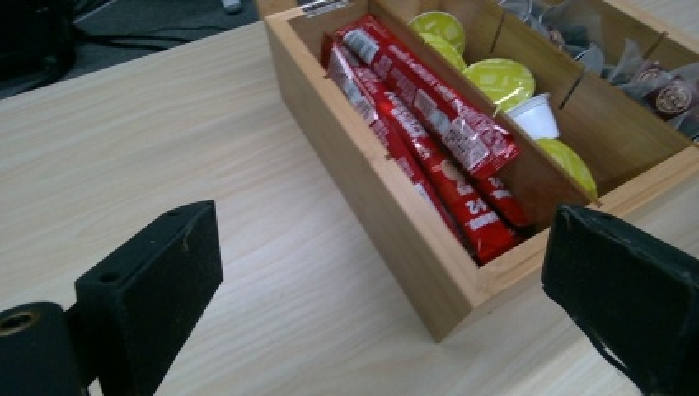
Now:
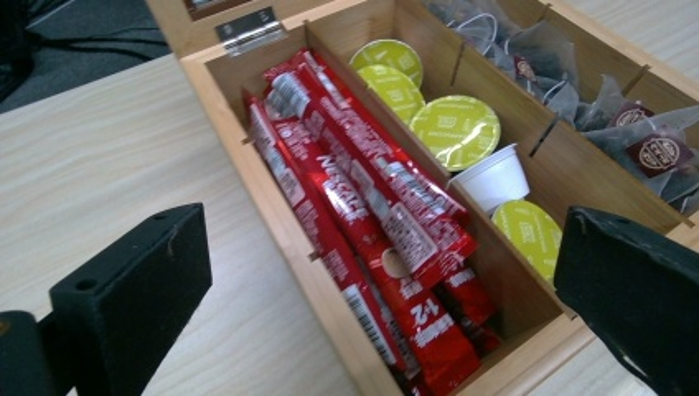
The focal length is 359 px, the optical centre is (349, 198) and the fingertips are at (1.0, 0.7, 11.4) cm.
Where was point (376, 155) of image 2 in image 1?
[439, 84]
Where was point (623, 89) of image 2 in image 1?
[644, 55]
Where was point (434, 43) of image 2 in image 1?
[477, 16]
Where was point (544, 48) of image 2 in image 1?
[574, 21]
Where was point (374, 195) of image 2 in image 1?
[436, 115]
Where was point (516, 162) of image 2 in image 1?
[548, 109]
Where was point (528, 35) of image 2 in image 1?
[560, 10]
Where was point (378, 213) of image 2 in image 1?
[439, 129]
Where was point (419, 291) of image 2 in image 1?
[471, 192]
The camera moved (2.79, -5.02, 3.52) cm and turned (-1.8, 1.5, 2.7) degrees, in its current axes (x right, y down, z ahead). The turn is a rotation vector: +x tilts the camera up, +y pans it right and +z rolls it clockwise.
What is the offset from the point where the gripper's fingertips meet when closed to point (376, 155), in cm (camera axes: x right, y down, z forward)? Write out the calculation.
Same point in image 1: (439, 84)
Lens distortion: small
Corrected for the turn = (439, 84) rotated by (1.8, -1.5, -2.7) degrees = (424, 68)
Disparity in y = 68 - 155 = -87 px
Pixels from centre = 68 - 198 = -130 px
Depth = (focal length · move down - pixels from centre · move ahead) / disparity = (359 · (-5.02) - (-130) · 3.52) / (-87) = (-1802.18 - (-457.6)) / (-87) = -1344.58 / (-87) = 15.5 cm
Right of the camera = (x - centre x) · depth / focal length = (376 - 349) · 15.5 / 359 = 1.2 cm
Down from the camera = (y - centre y) · depth / focal length = (155 - 198) · 15.5 / 359 = -1.9 cm
Offset = (right, down, depth) - fingertips = (1.2, -1.9, 15.5) - (1.0, 0.7, 11.4) = (0.2, -2.6, 4.1) cm
Between the fingers? no
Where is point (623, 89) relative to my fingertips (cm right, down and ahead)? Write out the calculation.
Same point in image 1: (644, 55)
Lens distortion: small
Corrected for the turn = (644, 55) rotated by (1.8, -1.5, -2.7) degrees = (625, 31)
Disparity in y = 31 - 89 = -58 px
Pixels from centre = 31 - 198 = -167 px
Depth = (focal length · move down - pixels from centre · move ahead) / disparity = (359 · (-5.02) - (-167) · 3.52) / (-58) = (-1802.18 - (-587.84)) / (-58) = -1214.34 / (-58) = 20.9 cm
Right of the camera ≈ 16.2 cm
Down from the camera ≈ -6.4 cm
Offset = (right, down, depth) - fingertips = (16.2, -6.4, 20.9) - (1.0, 0.7, 11.4) = (15.2, -7.1, 9.5) cm
Between the fingers? no
